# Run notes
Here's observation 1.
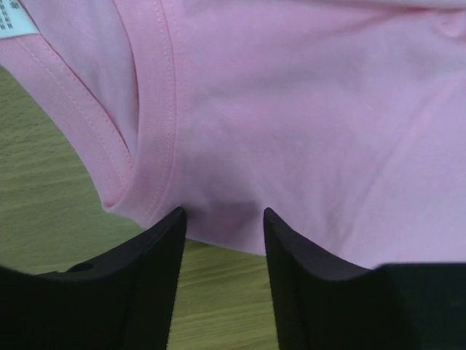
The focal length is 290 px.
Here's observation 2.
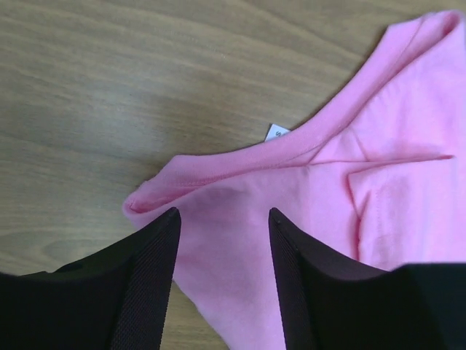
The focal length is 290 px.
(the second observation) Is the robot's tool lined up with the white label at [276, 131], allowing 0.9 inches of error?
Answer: no
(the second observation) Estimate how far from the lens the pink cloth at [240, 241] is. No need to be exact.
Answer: The camera sees the pink cloth at [240, 241] at a depth of 7 inches.
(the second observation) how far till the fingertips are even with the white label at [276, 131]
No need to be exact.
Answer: In the gripper's forward direction, the gap from the tips to the white label at [276, 131] measures 2 inches.
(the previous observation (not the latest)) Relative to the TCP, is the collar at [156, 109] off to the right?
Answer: no
